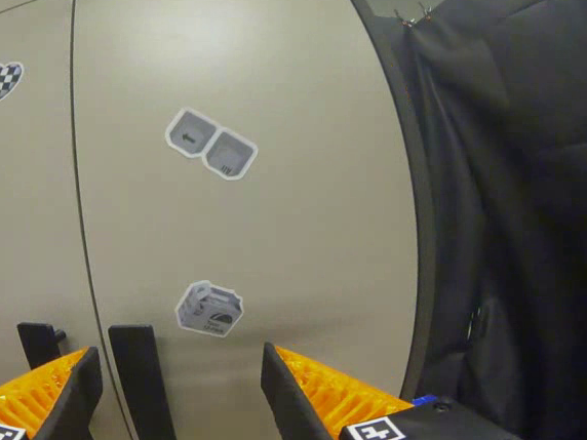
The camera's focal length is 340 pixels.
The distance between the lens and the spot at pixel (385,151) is 245 mm.
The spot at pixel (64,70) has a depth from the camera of 188 mm.
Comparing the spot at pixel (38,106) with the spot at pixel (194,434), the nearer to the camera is the spot at pixel (38,106).
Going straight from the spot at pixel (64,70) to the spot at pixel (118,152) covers 99 mm.
